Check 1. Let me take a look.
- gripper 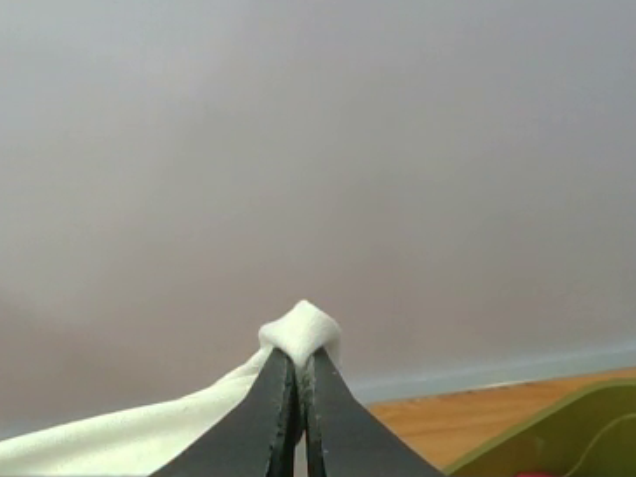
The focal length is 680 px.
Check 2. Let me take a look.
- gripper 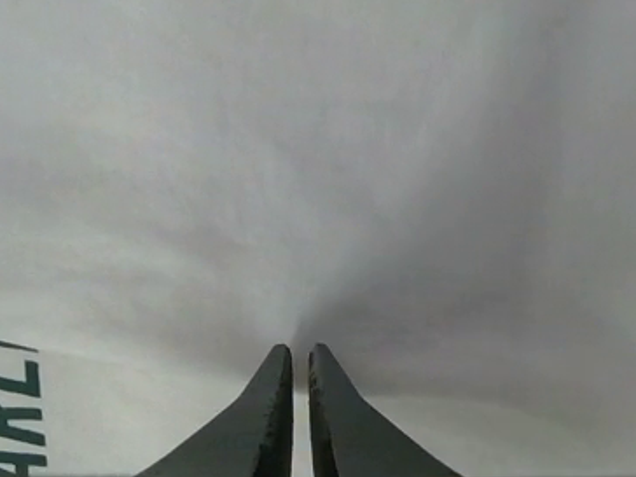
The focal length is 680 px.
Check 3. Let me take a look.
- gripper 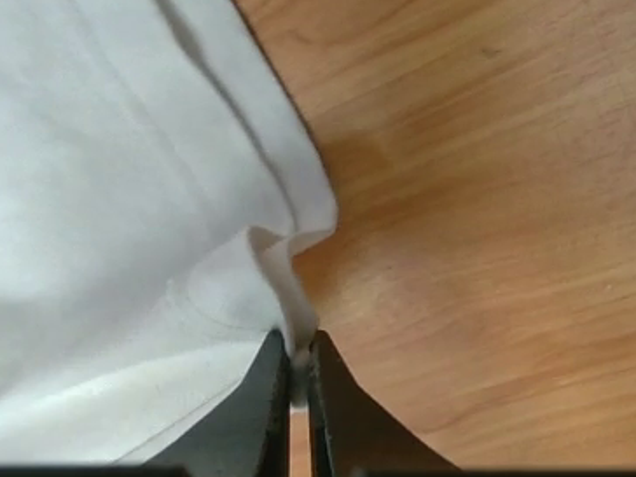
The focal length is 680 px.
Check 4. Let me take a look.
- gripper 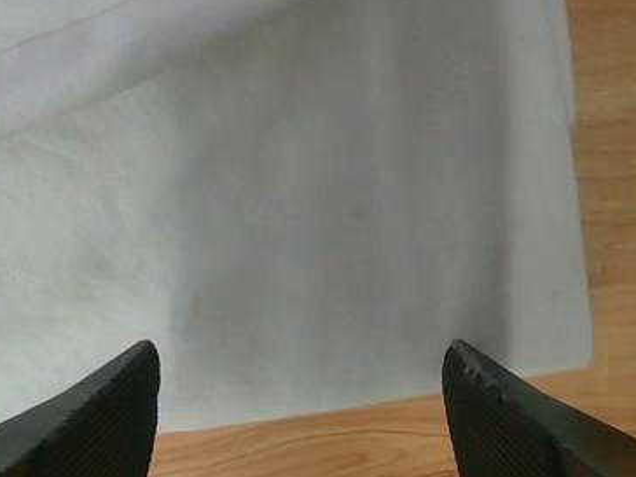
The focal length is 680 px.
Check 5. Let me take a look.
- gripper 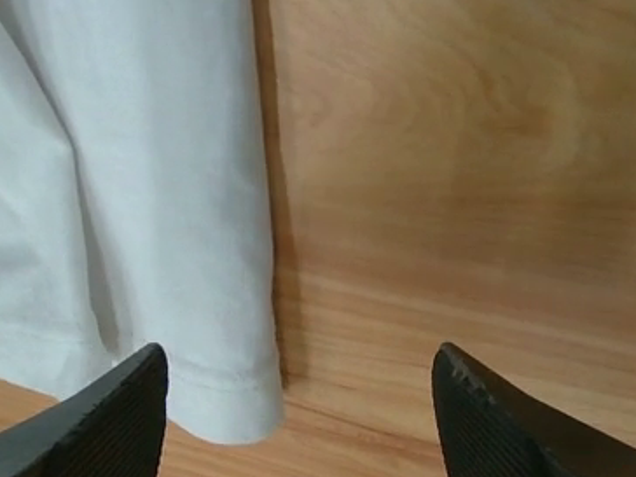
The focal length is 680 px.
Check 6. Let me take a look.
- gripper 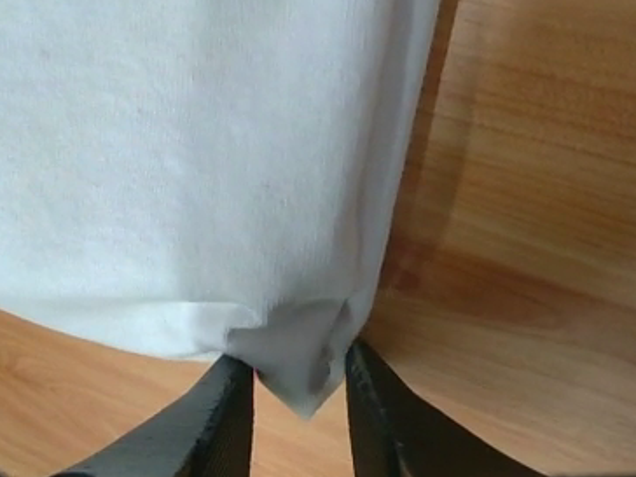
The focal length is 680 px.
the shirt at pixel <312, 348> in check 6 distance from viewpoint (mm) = 131
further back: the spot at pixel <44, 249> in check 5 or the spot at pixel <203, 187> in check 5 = spot at pixel <44, 249> in check 5
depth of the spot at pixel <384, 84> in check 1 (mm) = 611
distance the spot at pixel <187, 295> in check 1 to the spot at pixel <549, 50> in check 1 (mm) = 456
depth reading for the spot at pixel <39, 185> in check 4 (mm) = 153
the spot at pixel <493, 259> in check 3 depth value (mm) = 166
